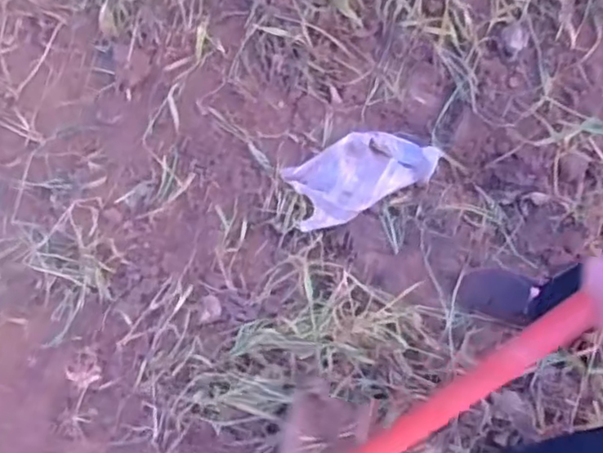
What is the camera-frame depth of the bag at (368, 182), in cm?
129.2
